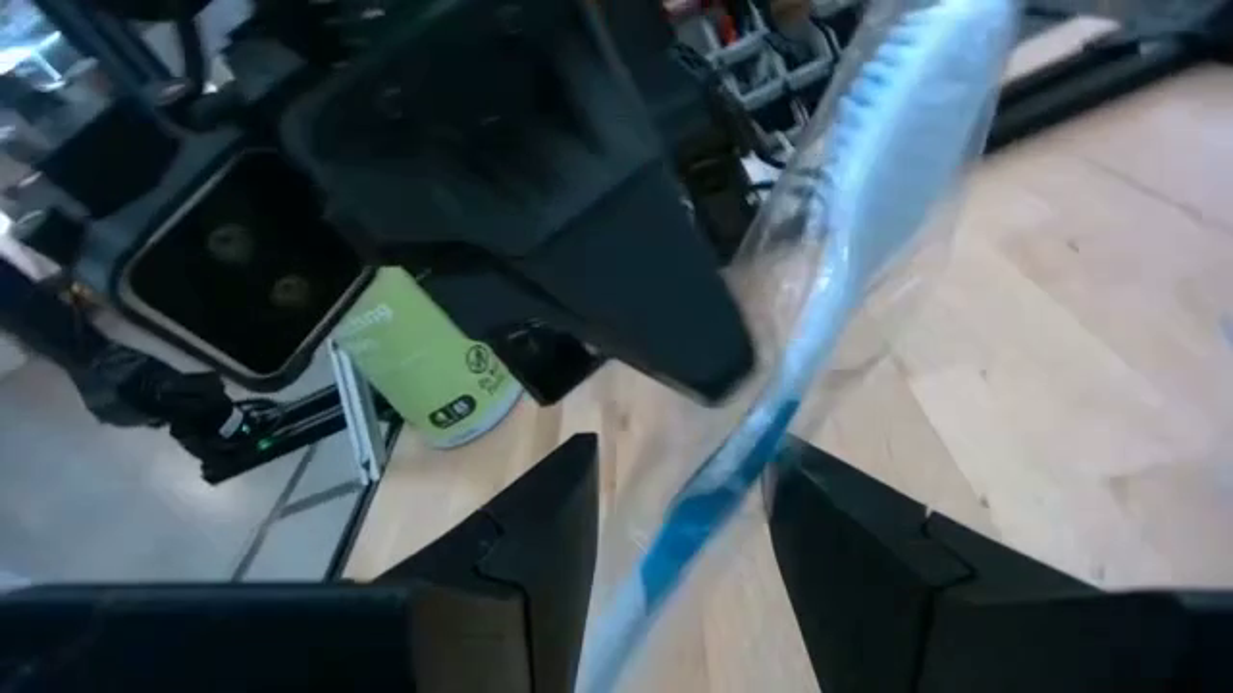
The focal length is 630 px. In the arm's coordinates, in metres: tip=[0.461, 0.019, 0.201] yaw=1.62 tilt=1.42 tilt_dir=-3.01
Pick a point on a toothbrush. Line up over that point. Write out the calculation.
Toothbrush: pixel (879, 183)
Where the gripper would land: (679, 454)
Gap right in the image ≈ 0.048 m
Gap up in the image ≈ 0.016 m
Image right, in the arm's axes = (cos(yaw), sin(yaw)) = (cos(1.62), sin(1.62)) = (-0.049, 0.999)
Image up, in the arm's axes = (-sin(yaw), cos(yaw)) = (-0.999, -0.049)
Move = gap right × image right + gap up × image up = 0.048 × (-0.049, 0.999) + 0.016 × (-0.999, -0.049) = (-0.018, 0.047) m
Target = tip + move = (0.461, 0.019) + (-0.018, 0.047) = (0.443, 0.066) m
Distance to move = √((-0.018)² + 0.047²) = 0.050 m
Lined up before the move (within 0.02 m)? 0.050 ≥ 0.02, so no
